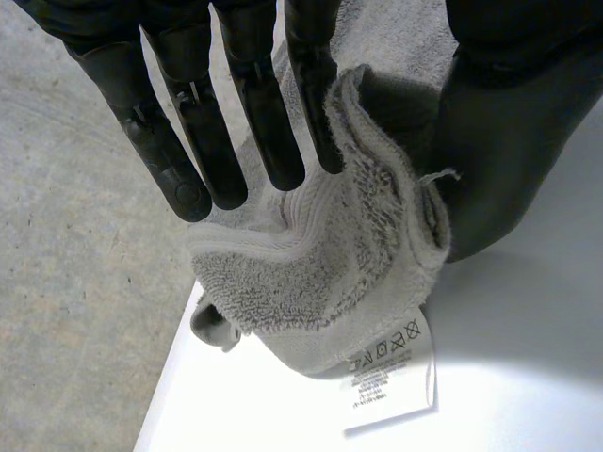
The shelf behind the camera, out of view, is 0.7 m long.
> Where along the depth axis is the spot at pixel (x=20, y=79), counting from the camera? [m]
0.563 m, roughly.
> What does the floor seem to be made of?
Bare concrete
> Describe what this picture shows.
A black robotic hand is over a grey towel with a white care label, on a white surface above a concrete floor.
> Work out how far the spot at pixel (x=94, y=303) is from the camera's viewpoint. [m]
Looks like 0.565 m.
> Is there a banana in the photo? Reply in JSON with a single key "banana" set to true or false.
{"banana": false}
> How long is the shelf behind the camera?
The shelf behind the camera is 0.7 m long.
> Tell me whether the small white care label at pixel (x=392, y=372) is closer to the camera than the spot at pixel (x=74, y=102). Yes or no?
yes
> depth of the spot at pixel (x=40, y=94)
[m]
The depth is 0.571 m.
